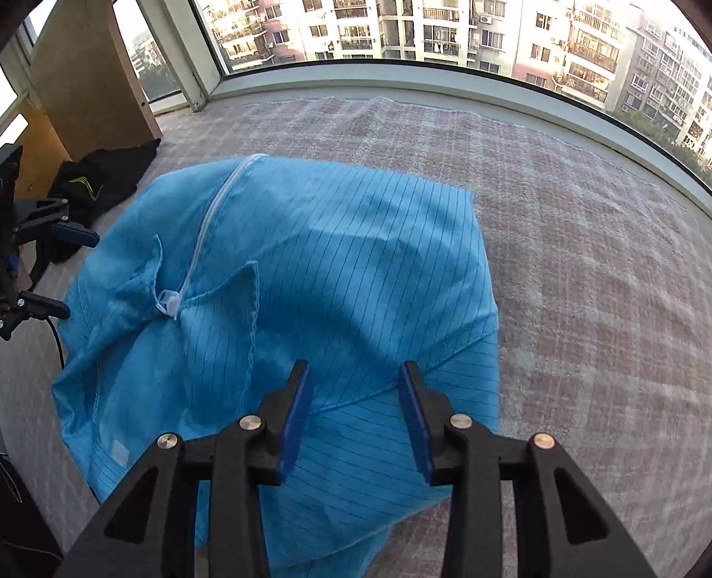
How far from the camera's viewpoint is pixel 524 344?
14.8 centimetres

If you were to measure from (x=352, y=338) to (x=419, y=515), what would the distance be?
0.346 ft

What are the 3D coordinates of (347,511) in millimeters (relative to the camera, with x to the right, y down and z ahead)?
(-3, 92, 93)

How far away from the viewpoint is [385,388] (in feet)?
0.395

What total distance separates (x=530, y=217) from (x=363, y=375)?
171mm

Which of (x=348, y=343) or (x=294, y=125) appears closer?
(x=348, y=343)

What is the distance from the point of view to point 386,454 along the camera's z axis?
0.104m

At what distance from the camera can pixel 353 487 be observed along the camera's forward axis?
98 mm

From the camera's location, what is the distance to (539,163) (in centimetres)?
21.1

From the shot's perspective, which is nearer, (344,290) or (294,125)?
(344,290)

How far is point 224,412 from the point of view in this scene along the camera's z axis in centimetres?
12.5

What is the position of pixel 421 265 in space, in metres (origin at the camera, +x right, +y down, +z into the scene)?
(0.030, -0.011, 0.128)

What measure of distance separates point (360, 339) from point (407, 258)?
0.139 feet

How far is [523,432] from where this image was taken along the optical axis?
0.413ft

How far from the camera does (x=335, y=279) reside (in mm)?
128

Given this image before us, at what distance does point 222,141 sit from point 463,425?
1.195 feet

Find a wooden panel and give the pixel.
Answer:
[88,66]

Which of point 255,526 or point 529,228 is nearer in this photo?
point 255,526
